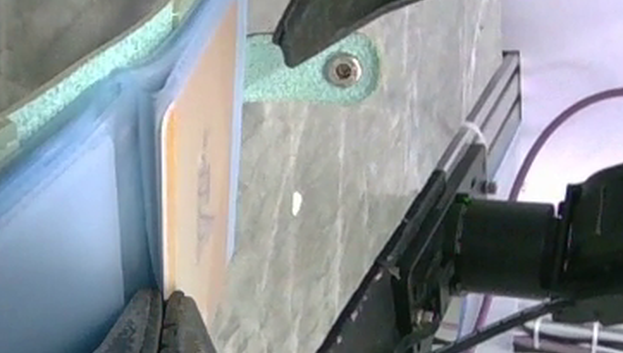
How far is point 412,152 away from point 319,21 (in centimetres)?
27.4

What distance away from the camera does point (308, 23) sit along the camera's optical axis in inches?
7.15

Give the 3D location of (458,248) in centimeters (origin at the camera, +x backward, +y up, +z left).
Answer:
(-48.6, -4.6, -9.1)

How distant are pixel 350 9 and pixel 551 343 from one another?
701 mm

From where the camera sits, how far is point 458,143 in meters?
0.549

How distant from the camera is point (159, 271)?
133 mm

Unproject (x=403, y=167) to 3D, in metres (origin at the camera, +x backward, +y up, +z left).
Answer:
(-0.438, 0.004, -0.051)

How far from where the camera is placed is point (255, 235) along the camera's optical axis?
27.5 cm

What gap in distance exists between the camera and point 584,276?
0.451 metres

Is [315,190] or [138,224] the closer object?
[138,224]

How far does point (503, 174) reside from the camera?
0.701 meters

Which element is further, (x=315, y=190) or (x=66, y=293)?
(x=315, y=190)

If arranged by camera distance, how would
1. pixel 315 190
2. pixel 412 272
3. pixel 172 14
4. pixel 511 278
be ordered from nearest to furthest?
pixel 172 14, pixel 315 190, pixel 412 272, pixel 511 278

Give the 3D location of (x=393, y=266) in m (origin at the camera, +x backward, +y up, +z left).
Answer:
(-0.421, -0.050, -0.044)

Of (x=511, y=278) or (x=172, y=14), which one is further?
(x=511, y=278)

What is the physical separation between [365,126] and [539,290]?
17.3 centimetres

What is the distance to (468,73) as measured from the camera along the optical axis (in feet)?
1.880

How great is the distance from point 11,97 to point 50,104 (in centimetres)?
6.0

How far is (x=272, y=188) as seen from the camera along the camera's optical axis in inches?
11.25

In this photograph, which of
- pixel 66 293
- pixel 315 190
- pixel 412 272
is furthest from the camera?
pixel 412 272

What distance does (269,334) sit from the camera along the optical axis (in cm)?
28.9

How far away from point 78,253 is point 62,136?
0.019m

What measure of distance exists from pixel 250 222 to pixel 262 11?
0.076m
